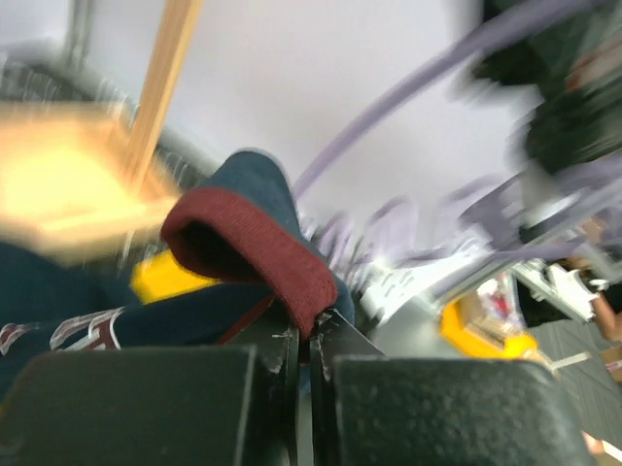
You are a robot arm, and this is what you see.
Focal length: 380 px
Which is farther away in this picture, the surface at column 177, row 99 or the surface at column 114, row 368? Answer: The surface at column 177, row 99.
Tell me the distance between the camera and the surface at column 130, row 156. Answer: 64.0 centimetres.
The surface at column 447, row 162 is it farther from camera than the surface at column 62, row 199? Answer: Yes.
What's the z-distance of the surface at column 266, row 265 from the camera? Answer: 10.3 centimetres.
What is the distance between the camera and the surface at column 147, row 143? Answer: 60.0 centimetres.
